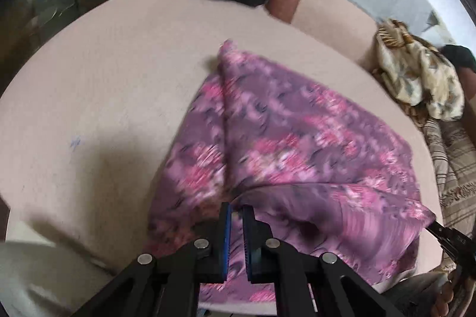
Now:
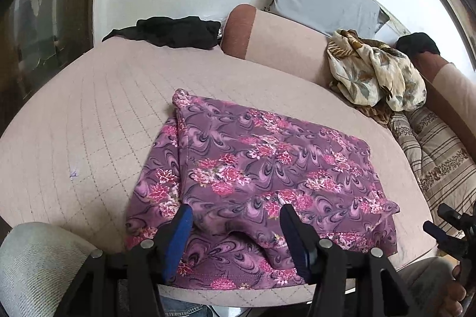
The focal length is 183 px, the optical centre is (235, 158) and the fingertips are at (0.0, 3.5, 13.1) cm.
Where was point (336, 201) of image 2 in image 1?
[393, 201]
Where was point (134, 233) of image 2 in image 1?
[161, 238]
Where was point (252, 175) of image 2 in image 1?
[318, 166]
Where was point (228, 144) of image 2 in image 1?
[290, 121]
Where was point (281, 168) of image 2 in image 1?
[345, 161]
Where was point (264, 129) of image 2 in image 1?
[325, 109]
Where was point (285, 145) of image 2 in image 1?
[349, 133]
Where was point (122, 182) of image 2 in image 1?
[142, 159]
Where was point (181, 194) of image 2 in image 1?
[229, 182]
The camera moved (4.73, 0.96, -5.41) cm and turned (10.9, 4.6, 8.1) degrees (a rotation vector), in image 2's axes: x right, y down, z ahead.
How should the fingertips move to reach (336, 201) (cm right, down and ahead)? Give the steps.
Same point in image 1: (393, 201)
Lens distortion: too large to triangulate
Depth ≈ 21.5 cm
Right of the camera ≈ 13.7 cm
Down from the camera ≈ 5.8 cm
Offset = (right, down, depth) − fingertips = (13.7, 5.8, 21.5) − (0.0, 3.5, 13.1) = (13.7, 2.3, 8.4) cm
Would closing now pinch that exact spot? no
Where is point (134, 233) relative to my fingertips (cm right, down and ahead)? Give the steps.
Same point in image 1: (161, 238)
Lens distortion: large, but it has little effect on this depth
Corrected for the turn = (161, 238) rotated by (-10.9, -4.6, -8.1) degrees = (150, 301)
Disparity in y = 301 − 233 = 68 px
Pixels from centre = 301 − 158 = 143 px
Depth = (focal length × move down − pixels from centre × move ahead) / disparity = (183 × 0.96 − 143 × (-5.41)) / 68 = (175.68 − (-773.63)) / 68 = 949.31 / 68 = 14.0 cm
Right of the camera ≈ -9.3 cm
Down from the camera ≈ 6.9 cm
Offset = (right, down, depth) − fingertips = (-9.3, 6.9, 14.0) − (0.0, 3.5, 13.1) = (-9.3, 3.4, 0.9) cm
Would closing now pinch that exact spot? no
